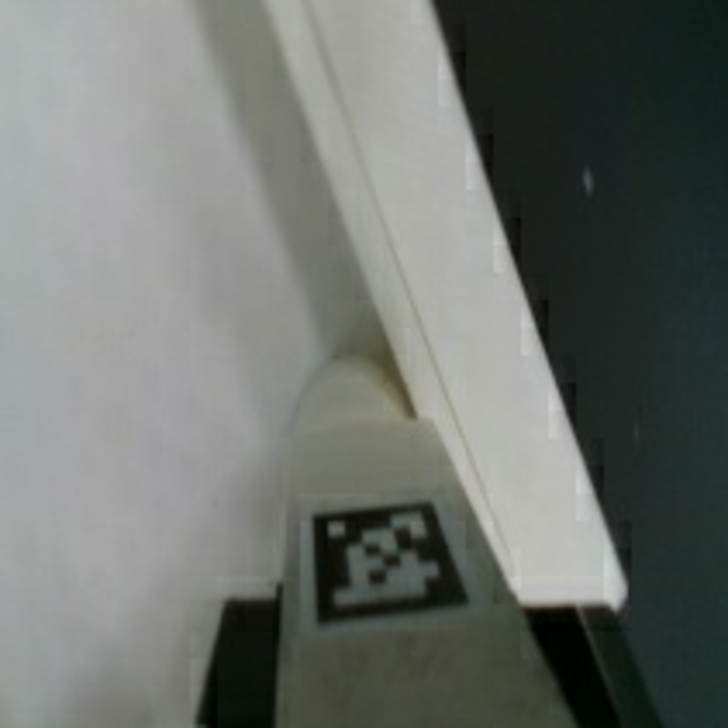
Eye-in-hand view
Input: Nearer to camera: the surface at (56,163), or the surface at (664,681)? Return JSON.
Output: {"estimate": "surface at (56,163)"}
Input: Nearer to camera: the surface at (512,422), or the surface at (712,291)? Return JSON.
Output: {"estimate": "surface at (512,422)"}
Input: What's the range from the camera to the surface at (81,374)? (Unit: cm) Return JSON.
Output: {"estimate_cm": 13.6}
